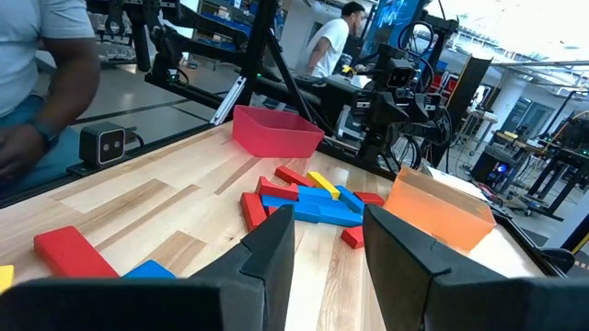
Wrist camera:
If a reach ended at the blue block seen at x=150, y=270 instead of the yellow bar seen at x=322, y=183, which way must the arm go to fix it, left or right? Right.
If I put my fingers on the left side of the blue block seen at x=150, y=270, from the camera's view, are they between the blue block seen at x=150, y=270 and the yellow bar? No.
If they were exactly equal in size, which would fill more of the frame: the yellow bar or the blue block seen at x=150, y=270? The blue block.
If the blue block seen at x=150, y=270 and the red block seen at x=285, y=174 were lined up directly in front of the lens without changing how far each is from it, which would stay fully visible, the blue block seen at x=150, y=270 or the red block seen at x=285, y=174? The blue block.
